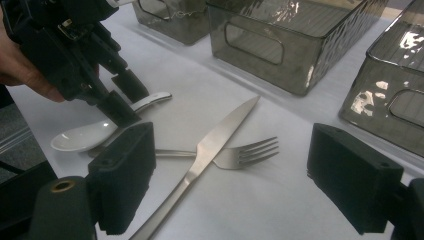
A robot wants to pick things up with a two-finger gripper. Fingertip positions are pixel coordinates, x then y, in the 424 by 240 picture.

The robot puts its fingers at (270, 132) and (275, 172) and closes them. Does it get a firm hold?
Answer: Yes

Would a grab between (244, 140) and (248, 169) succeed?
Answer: No

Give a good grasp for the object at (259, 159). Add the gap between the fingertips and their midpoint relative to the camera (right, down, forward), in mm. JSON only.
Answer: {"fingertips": [[262, 138], [270, 166]], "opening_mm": 32, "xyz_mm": [52, 30, 208]}

